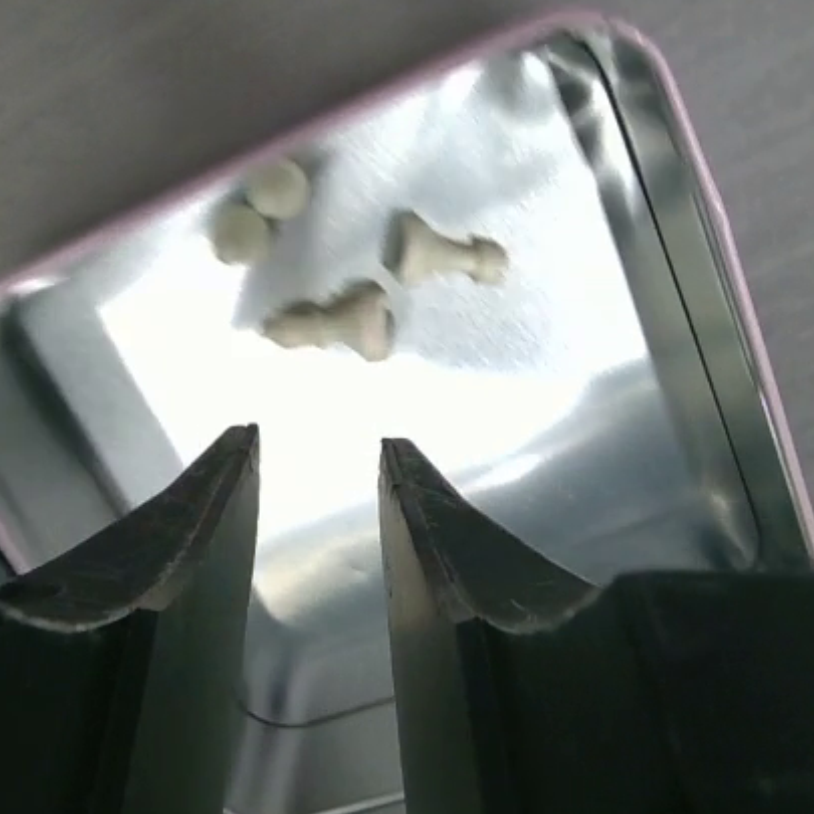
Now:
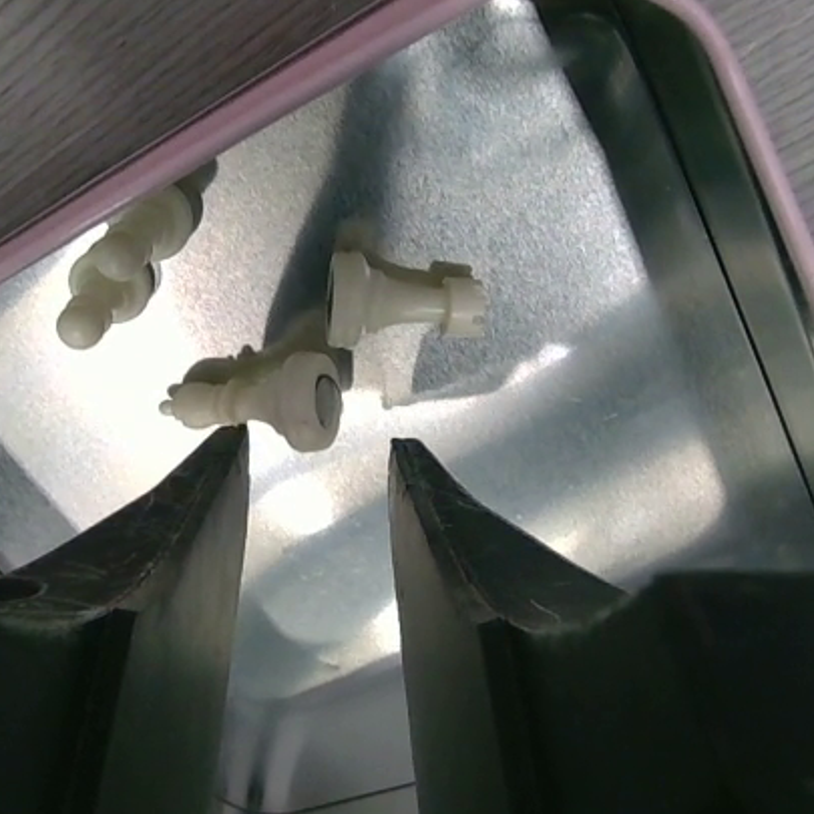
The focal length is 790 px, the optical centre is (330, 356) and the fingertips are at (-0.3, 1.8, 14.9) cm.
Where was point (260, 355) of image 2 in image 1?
[341, 296]
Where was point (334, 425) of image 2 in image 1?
[392, 350]
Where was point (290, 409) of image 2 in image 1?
[366, 327]
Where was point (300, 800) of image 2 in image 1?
[315, 712]
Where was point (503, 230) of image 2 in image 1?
[520, 221]
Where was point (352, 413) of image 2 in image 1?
[400, 354]
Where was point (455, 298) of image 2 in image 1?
[486, 257]
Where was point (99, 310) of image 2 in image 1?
[224, 250]
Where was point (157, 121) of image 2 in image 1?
[277, 117]
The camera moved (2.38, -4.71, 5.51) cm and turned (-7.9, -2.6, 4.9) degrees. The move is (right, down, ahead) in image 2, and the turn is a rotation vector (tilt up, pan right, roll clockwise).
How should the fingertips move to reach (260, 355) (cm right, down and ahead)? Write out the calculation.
Same point in image 1: (341, 296)
Lens distortion: small
Without the rotation = (341, 296) rotated by (7.9, 2.6, -4.9) degrees = (367, 182)
Shift in y = 182 - 355 = -173 px
Pixels from centre = 182 - 356 = -174 px
Depth = (focal length * move down - pixels from centre * move ahead) / shift = (790 * (-4.71) - (-174) * 5.51) / (-173) = (-3720.9 - (-958.74)) / (-173) = -2762.16 / (-173) = 16.0 cm
Right of the camera = (x - centre x) * depth / focal length = (260 - 330) * 16.0 / 790 = -1.4 cm
Down from the camera = (y - centre y) * depth / focal length = (355 - 356) * 16.0 / 790 = 0.0 cm
From the fingertips = (right, down, depth) - fingertips = (-1.4, 0.0, 16.0) - (-0.3, 1.8, 14.9) = (-1.1, -1.8, 1.1) cm
Between the fingers? no
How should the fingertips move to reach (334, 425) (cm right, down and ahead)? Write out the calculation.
Same point in image 1: (392, 350)
Lens distortion: small
Without the rotation = (392, 350) rotated by (7.9, 2.6, -4.9) degrees = (424, 233)
Shift in y = 233 - 425 = -192 px
Pixels from centre = 233 - 356 = -123 px
Depth = (focal length * move down - pixels from centre * move ahead) / shift = (790 * (-4.71) - (-123) * 5.51) / (-192) = (-3720.9 - (-677.73)) / (-192) = -3043.17 / (-192) = 15.8 cm
Right of the camera = (x - centre x) * depth / focal length = (334 - 330) * 15.8 / 790 = 0.1 cm
Down from the camera = (y - centre y) * depth / focal length = (425 - 356) * 15.8 / 790 = 1.4 cm
From the fingertips = (right, down, depth) - fingertips = (0.1, 1.4, 15.8) - (-0.3, 1.8, 14.9) = (0.4, -0.4, 0.9) cm
Between the fingers? maybe
